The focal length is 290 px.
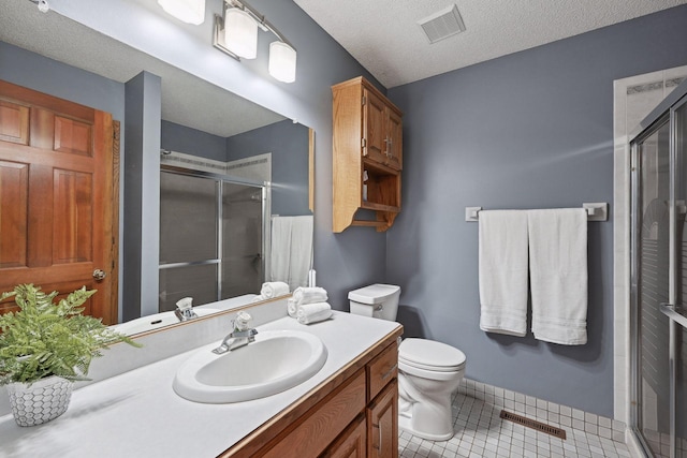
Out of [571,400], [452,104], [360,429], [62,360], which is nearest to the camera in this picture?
[62,360]

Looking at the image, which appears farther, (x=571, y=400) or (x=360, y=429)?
(x=571, y=400)

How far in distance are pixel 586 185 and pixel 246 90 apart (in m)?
2.02

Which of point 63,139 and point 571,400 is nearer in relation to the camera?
point 63,139

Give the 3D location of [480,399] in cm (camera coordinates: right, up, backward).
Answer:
(98, -122, -208)

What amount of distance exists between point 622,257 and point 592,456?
1.11 m

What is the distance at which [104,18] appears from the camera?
875 millimetres

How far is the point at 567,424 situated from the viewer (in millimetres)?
1806

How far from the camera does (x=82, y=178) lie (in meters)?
0.82

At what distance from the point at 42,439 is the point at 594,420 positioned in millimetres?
2516

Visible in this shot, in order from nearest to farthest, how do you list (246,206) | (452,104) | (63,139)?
1. (63,139)
2. (246,206)
3. (452,104)

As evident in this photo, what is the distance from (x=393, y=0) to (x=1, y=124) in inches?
67.3

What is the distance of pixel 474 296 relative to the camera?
2.12 meters

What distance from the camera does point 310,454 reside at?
0.78 meters

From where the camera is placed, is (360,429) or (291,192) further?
(291,192)

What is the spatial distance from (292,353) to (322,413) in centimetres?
34

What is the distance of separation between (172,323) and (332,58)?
5.77 feet

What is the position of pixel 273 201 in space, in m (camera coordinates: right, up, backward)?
(-0.34, 0.14, -1.42)

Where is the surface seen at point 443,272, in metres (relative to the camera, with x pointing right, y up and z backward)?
(0.78, -0.34, -2.25)

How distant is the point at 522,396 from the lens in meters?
1.94

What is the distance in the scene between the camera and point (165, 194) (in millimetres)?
997

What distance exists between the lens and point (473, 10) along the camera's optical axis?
1.64m

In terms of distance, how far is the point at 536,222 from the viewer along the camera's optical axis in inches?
73.0
